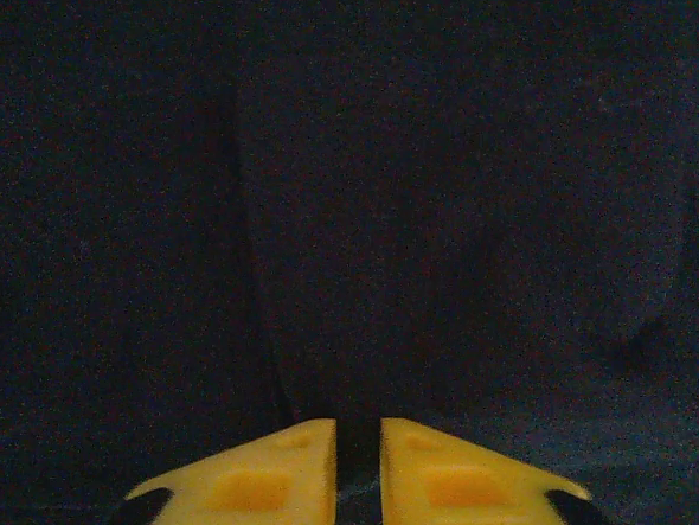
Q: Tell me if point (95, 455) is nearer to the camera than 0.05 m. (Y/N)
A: N
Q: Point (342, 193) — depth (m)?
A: Its depth is about 0.087 m.
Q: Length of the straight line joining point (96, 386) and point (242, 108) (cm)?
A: Roughly 6.2 cm in a straight line.
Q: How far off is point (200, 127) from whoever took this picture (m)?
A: Somewhere near 0.083 m.
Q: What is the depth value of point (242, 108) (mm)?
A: The depth is 82 mm.
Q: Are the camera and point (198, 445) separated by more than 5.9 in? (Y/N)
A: N
